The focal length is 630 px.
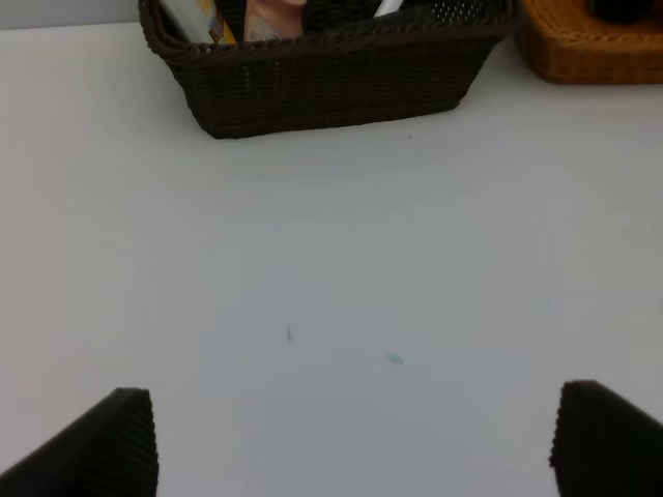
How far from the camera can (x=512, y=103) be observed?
1.571ft

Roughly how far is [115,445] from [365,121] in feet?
1.235

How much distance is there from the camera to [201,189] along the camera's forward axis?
40.0 centimetres

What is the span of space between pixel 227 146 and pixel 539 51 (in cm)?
24.1

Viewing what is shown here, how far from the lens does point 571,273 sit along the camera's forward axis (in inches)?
14.70

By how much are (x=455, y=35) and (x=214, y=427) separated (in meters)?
0.258

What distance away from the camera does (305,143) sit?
17.13 inches

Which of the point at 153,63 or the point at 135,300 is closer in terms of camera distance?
the point at 135,300

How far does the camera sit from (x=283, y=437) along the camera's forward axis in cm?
29.8

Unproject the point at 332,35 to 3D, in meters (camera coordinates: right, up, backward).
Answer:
(0.001, 0.119, -0.360)

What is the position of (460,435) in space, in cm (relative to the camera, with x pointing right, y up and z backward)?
(6.2, -9.2, -30.4)

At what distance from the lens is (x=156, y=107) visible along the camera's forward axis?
0.450 metres

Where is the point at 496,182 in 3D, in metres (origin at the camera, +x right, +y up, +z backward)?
(0.111, 0.041, -0.421)

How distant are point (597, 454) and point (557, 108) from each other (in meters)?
0.428

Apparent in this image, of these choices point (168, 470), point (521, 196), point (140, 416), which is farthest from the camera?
point (521, 196)

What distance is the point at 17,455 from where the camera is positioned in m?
0.285

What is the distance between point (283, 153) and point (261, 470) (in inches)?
8.47

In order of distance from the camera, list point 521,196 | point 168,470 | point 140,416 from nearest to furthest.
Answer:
point 140,416
point 168,470
point 521,196

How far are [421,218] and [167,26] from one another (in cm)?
19.3

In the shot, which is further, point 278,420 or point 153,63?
point 153,63

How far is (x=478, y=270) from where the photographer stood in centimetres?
37.1

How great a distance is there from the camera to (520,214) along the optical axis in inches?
15.85
